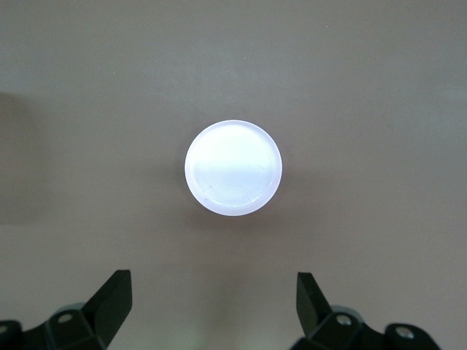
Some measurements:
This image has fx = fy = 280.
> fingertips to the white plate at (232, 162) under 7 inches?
No
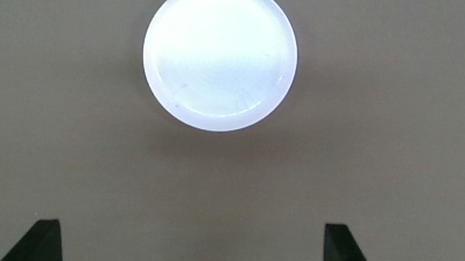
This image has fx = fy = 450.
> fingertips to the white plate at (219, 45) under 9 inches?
No
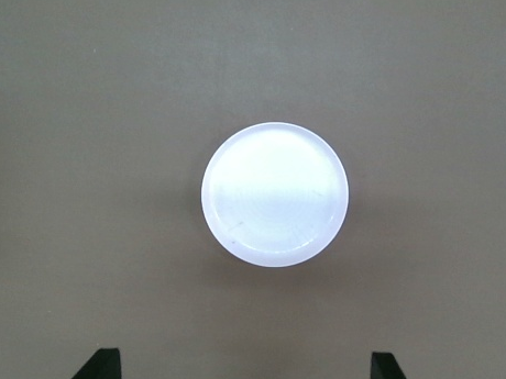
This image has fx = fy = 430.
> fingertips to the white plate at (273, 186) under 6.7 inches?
No
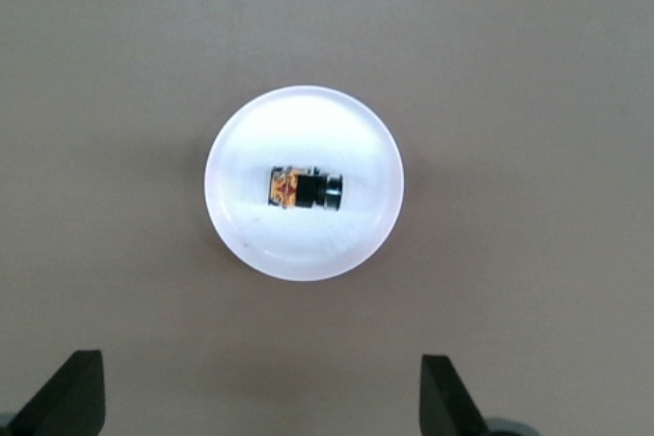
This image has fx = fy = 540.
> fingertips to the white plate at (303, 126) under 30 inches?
Yes
